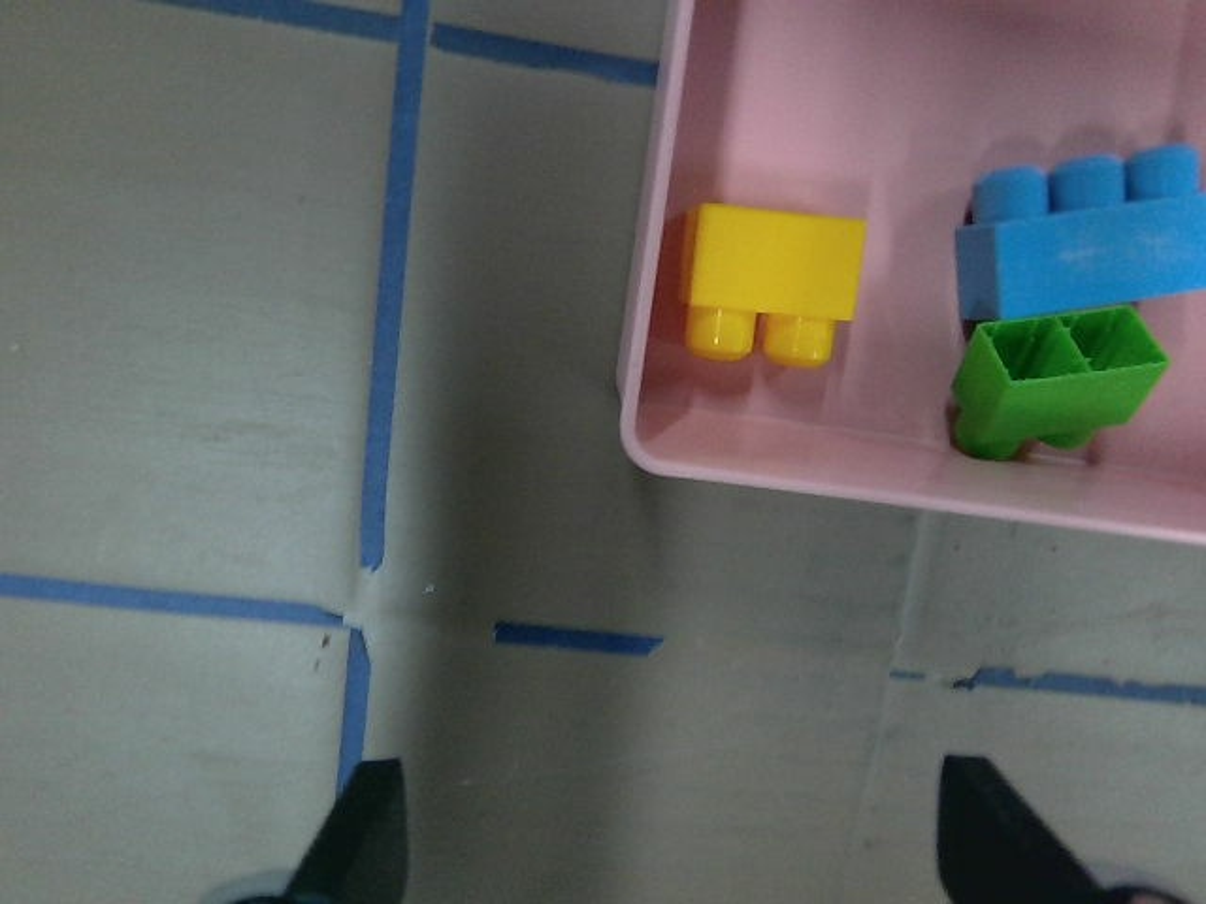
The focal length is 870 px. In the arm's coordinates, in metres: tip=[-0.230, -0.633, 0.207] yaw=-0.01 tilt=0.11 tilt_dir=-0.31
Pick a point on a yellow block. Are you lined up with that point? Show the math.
Yellow block: pixel (756, 262)
Going straight down, the gripper lands at: (585, 517)
Gap right in the image: about 0.064 m
Gap up in the image: about 0.103 m
Image right, in the arm's axes = (cos(yaw), sin(yaw)) = (cos(-0.01), sin(-0.01)) = (1.000, -0.010)
Image up, in the arm's axes = (-sin(yaw), cos(yaw)) = (0.010, 1.000)
Move = gap right * image right + gap up * image up = 0.064 * (1.000, -0.010) + 0.103 * (0.010, 1.000) = (0.065, 0.102) m
Goal = tip + move = (-0.230, -0.633) + (0.065, 0.102) = (-0.165, -0.531) m
Length of the move = sqrt(0.065^2 + 0.102^2) = 0.121 m
Lined up (within 0.02 m)? 0.121 >= 0.02, so no
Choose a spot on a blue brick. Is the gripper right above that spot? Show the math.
Blue brick: pixel (1120, 234)
Going straight down, the gripper lands at: (585, 517)
Gap right in the image: about 0.208 m
Gap up in the image: about 0.111 m
Image right, in the arm's axes = (cos(yaw), sin(yaw)) = (cos(-0.01), sin(-0.01)) = (1.000, -0.010)
Image up, in the arm's axes = (-sin(yaw), cos(yaw)) = (0.010, 1.000)
Move = gap right * image right + gap up * image up = 0.208 * (1.000, -0.010) + 0.111 * (0.010, 1.000) = (0.209, 0.109) m
Goal = tip + move = (-0.230, -0.633) + (0.209, 0.109) = (-0.021, -0.524) m
Length of the move = sqrt(0.209^2 + 0.109^2) = 0.236 m
Lined up (within 0.02 m)? 0.236 >= 0.02, so no
